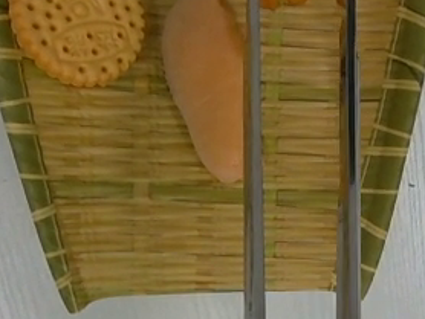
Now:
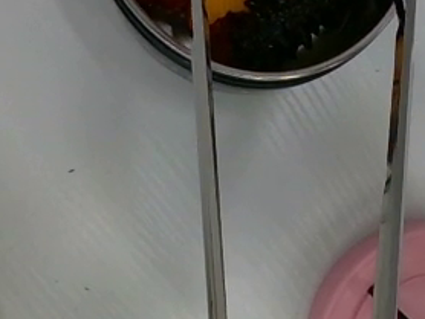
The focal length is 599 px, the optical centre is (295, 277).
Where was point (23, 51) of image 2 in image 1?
out of view
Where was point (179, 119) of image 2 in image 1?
out of view
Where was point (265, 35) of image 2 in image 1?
out of view
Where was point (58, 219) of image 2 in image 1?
out of view
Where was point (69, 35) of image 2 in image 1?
out of view
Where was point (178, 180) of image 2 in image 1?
out of view
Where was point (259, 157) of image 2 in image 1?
out of view
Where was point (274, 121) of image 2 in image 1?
out of view
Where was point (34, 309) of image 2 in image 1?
out of view
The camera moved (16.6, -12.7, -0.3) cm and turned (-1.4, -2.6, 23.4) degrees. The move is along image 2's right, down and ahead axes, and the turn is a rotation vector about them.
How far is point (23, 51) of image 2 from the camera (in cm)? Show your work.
Match in image 1: out of view, so can't triangulate
Depth ≈ 25.0 cm
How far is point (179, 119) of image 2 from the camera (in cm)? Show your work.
Match in image 1: out of view, so can't triangulate
Depth ≈ 26.9 cm
